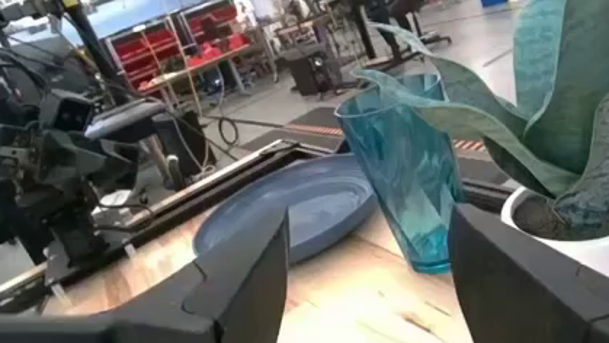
Operator: I want the depth gap: how far behind the point at <462, 249> is the point at <192, 32>?
(A) 539.1cm (B) 383.8cm
Robot: A
Operator: Give the 3D distance separating the point at <467, 259> and the point at <567, 41>.
(A) 14.1cm (B) 27.9cm
Robot: A
Operator: From the camera's point of view, is the point at <467, 259> more than 20cm away?
(A) No (B) Yes
Robot: A
Operator: Depth-wise, the point at <265, 19> or the point at <22, 166>: which comes first?
(A) the point at <265, 19> (B) the point at <22, 166>
Robot: B
Operator: The point at <567, 41> or the point at <212, 288>: which one is nearer the camera?
(A) the point at <212, 288> (B) the point at <567, 41>
Robot: A
